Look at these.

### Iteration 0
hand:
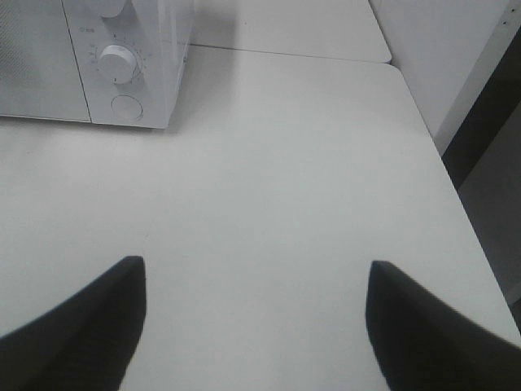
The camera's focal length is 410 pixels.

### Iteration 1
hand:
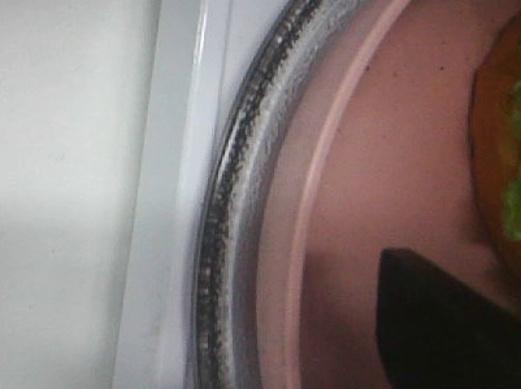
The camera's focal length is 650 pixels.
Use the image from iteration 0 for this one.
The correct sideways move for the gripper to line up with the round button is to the left.
